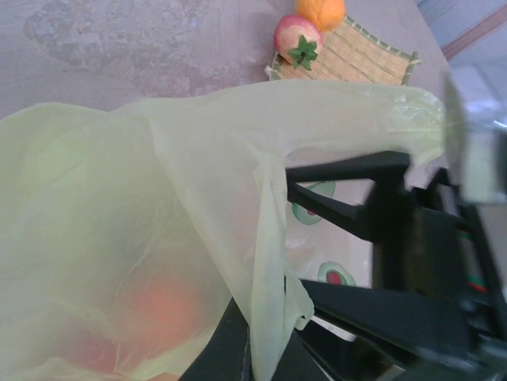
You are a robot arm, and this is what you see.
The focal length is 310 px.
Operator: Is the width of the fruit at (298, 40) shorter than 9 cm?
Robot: yep
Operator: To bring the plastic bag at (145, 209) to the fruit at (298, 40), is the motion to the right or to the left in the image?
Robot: right
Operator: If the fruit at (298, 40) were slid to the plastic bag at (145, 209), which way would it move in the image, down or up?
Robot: down
